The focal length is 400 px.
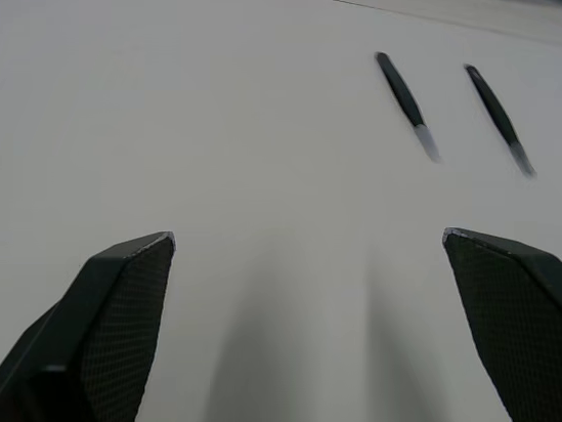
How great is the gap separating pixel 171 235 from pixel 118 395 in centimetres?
4.0

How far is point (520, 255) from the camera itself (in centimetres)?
7.5

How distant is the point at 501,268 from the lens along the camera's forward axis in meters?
0.079

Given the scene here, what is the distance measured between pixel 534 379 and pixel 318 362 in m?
0.065

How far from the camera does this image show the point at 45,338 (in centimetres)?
5.7

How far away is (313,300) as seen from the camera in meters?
0.138

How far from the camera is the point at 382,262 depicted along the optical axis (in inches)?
5.95

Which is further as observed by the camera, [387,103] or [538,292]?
[387,103]

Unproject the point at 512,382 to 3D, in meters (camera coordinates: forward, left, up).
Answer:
(0.076, -0.043, -0.032)

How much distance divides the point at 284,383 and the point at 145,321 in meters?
0.054

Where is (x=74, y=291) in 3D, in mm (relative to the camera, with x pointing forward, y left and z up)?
(65, 33, -13)

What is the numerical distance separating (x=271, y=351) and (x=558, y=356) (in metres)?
0.078

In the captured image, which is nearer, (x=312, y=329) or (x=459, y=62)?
(x=312, y=329)

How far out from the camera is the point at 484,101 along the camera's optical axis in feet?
0.827

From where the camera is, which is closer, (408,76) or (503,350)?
(503,350)

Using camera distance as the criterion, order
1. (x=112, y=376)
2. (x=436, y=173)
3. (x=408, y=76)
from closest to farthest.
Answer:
(x=112, y=376), (x=436, y=173), (x=408, y=76)

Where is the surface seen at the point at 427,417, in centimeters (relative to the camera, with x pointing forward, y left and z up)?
(11.5, -4.1, -5.8)

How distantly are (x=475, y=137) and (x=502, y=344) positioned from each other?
0.169 m

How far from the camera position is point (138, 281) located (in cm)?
7.6

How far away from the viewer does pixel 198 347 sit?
119 millimetres

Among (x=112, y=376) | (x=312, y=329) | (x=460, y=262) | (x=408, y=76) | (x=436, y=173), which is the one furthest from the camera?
(x=408, y=76)

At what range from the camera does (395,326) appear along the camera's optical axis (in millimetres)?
134
